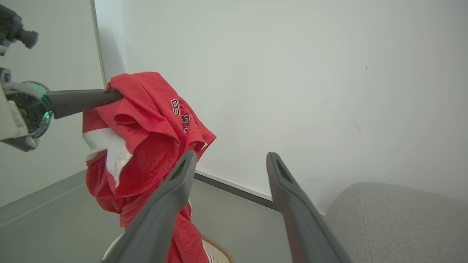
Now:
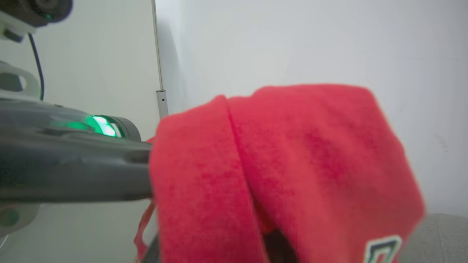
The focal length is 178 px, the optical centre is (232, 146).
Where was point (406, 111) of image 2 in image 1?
[317, 102]
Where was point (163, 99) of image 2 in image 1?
hidden
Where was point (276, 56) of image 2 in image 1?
[215, 58]
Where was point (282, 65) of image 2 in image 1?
[220, 66]
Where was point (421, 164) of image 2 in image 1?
[332, 143]
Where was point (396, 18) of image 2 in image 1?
[304, 29]
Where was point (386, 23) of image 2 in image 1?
[297, 32]
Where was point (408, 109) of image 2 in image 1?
[318, 101]
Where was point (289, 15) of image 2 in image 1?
[222, 21]
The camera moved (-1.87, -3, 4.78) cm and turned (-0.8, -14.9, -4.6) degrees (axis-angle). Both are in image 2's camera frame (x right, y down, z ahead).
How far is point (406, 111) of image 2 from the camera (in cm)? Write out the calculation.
Match in image 1: (317, 102)
Lens distortion: too large to triangulate
Depth by eye ≈ 41.8 cm
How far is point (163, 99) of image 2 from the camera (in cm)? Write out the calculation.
Match in image 1: hidden, so can't triangulate
Depth by eye ≈ 88.4 cm
